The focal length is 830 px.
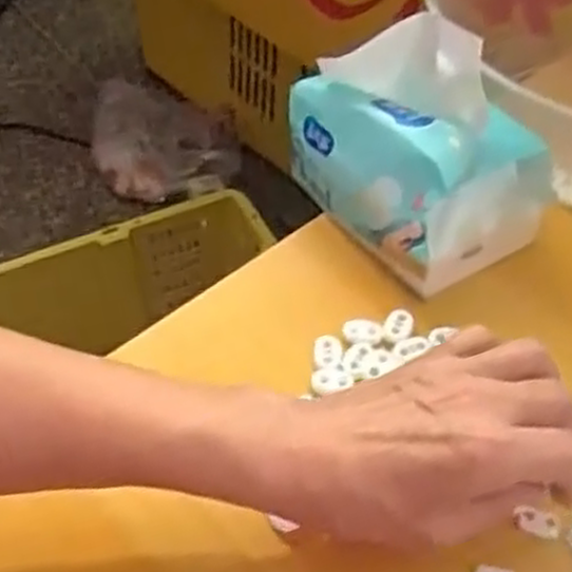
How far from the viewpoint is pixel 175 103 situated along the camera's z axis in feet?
4.228

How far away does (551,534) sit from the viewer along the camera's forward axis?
395mm

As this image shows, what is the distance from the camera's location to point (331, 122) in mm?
493

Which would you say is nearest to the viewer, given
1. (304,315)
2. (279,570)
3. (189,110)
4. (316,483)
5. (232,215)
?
(316,483)

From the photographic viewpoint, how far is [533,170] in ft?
1.531

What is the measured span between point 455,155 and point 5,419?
0.874ft

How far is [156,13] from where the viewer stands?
1.551 metres

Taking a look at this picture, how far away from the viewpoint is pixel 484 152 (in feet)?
1.467

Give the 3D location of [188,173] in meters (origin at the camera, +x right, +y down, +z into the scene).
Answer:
(-0.143, -0.164, 1.214)

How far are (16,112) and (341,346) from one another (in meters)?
1.083

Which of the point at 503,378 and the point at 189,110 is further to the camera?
the point at 189,110

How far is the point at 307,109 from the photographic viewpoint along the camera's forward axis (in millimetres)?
503

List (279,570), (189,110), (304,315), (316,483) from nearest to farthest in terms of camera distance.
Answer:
(316,483), (279,570), (304,315), (189,110)

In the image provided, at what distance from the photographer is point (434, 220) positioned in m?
0.446

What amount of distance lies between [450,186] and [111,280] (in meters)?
0.541

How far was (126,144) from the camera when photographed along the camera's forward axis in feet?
4.109

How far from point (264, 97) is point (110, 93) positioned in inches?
9.82

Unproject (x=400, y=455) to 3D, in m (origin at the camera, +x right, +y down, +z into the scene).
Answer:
(0.046, 0.068, 0.333)

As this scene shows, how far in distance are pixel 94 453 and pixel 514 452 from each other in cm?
16.9

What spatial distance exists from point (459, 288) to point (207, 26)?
49.07 inches

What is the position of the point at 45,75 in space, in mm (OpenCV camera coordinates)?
(-409, -359, 1414)

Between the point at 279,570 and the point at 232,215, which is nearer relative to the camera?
the point at 279,570

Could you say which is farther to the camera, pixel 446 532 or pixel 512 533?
pixel 512 533
